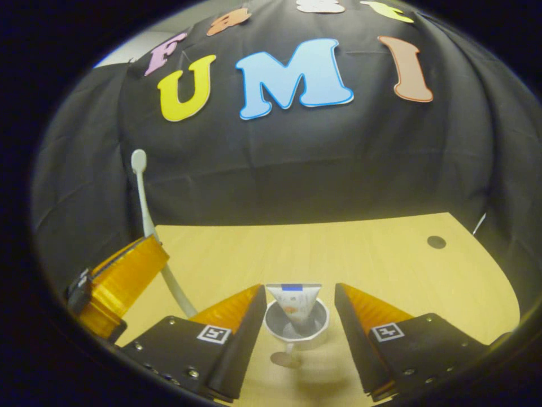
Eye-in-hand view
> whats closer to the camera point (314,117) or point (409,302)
point (409,302)
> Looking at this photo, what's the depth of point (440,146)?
36.1cm
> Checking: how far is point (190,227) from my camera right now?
65.2cm
